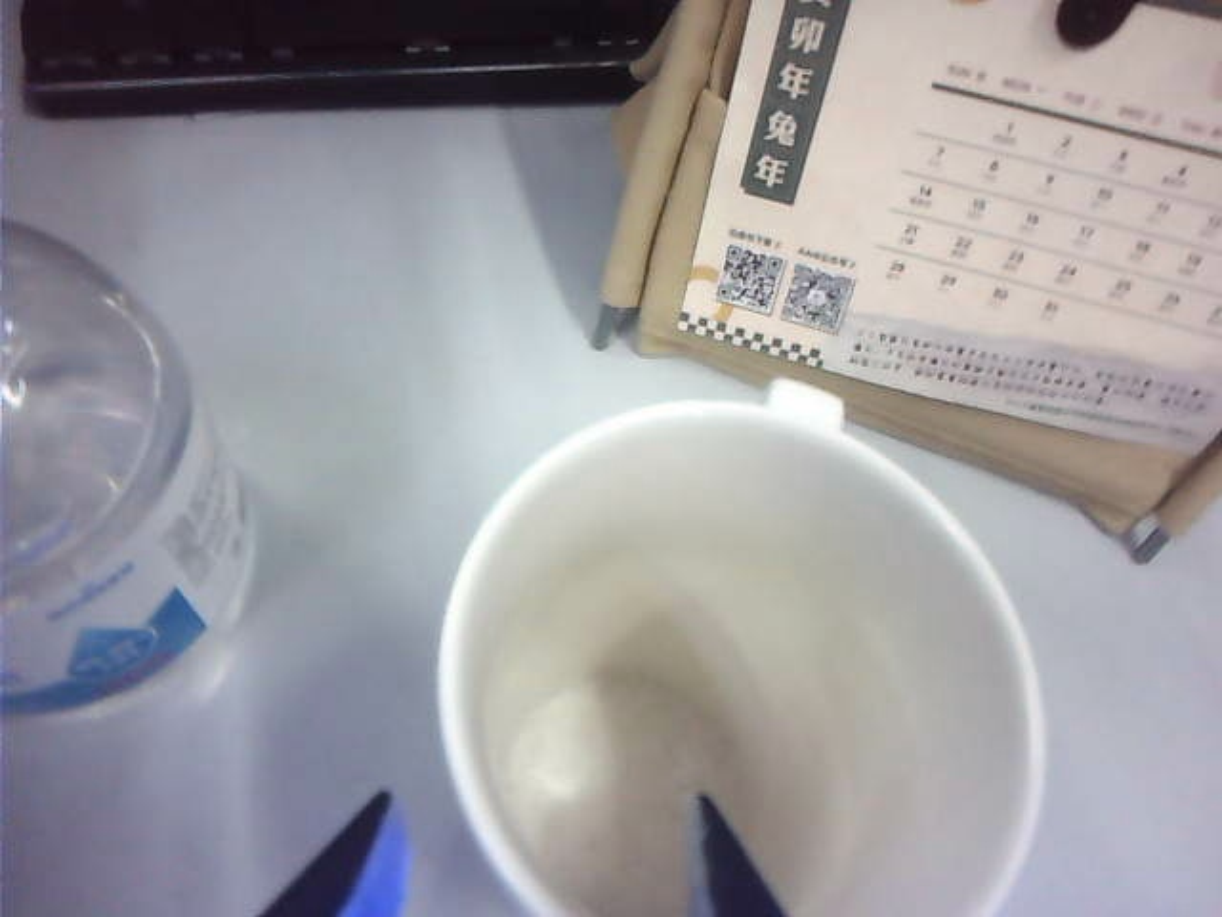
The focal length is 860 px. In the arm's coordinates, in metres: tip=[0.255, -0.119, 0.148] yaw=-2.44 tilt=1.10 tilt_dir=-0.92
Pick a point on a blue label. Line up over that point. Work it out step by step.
Blue label: at (115, 652)
Going straight down, the gripper lands at: (539, 827)
Offset right in the picture ~ -0.094 m
Offset up in the picture ~ 0.048 m
Picture right, in the arm's axes = (cos(yaw), sin(yaw)) = (cos(-2.44), sin(-2.44)) = (-0.764, -0.645)
Picture up, in the arm's axes = (-sin(yaw), cos(yaw)) = (0.645, -0.764)
Move = offset right * picture right + offset up * picture up = -0.094 * (-0.764, -0.645) + 0.048 * (0.645, -0.764) = (0.103, 0.024) m
New position = tip + move = (0.255, -0.119) + (0.103, 0.024) = (0.358, -0.095) m
Distance to move = sqrt(0.103**2 + 0.024**2) = 0.106 m
Lined up to begin with (within 0.02 m)? 0.106 >= 0.02, so no
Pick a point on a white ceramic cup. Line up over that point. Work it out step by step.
White ceramic cup: at (766, 631)
Going straight down, the gripper lands at: (539, 827)
Offset right in the picture ~ 0.046 m
Offset up in the picture ~ 0.051 m
Picture right, in the arm's axes = (cos(yaw), sin(yaw)) = (cos(-2.44), sin(-2.44)) = (-0.764, -0.645)
Picture up, in the arm's axes = (-sin(yaw), cos(yaw)) = (0.645, -0.764)
Move = offset right * picture right + offset up * picture up = 0.046 * (-0.764, -0.645) + 0.051 * (0.645, -0.764) = (-0.002, -0.069) m
New position = tip + move = (0.255, -0.119) + (-0.002, -0.069) = (0.253, -0.188) m
Distance to move = sqrt((-0.002)**2 + (-0.069)**2) = 0.069 m
Lined up to begin with (within 0.02 m)? 0.069 >= 0.02, so no
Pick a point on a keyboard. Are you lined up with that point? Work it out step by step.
Keyboard: at (325, 58)
Going straight down, the gripper lands at: (539, 827)
Offset right in the picture ~ -0.095 m
Offset up in the picture ~ 0.273 m
Picture right, in the arm's axes = (cos(yaw), sin(yaw)) = (cos(-2.44), sin(-2.44)) = (-0.764, -0.645)
Picture up, in the arm's axes = (-sin(yaw), cos(yaw)) = (0.645, -0.764)
Move = offset right * picture right + offset up * picture up = -0.095 * (-0.764, -0.645) + 0.273 * (0.645, -0.764) = (0.249, -0.147) m
New position = tip + move = (0.255, -0.119) + (0.249, -0.147) = (0.504, -0.266) m
Distance to move = sqrt(0.249**2 + (-0.147)**2) = 0.289 m
Lined up (within 0.02 m)? 0.289 >= 0.02, so no
